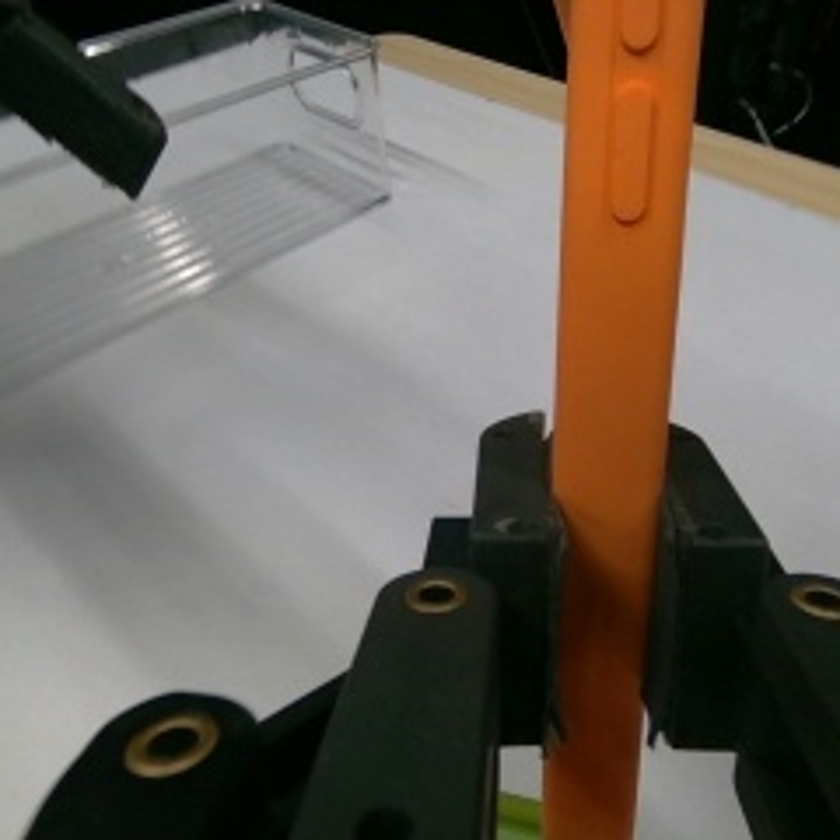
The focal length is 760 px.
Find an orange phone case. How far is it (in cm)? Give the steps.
Location: (624, 316)
Opposite edges: (555, 418), (667, 420)
Apparent size = sqrt((667 - 555)^2 + (420 - 418)^2) = 112 px
True size ≈ 1.1 cm
Depth = focal length * true size / apparent size = 760 * 1.1 / 112 = 7.5 cm
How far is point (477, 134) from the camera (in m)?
0.43
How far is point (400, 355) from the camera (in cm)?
29.1
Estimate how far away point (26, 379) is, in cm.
28.3
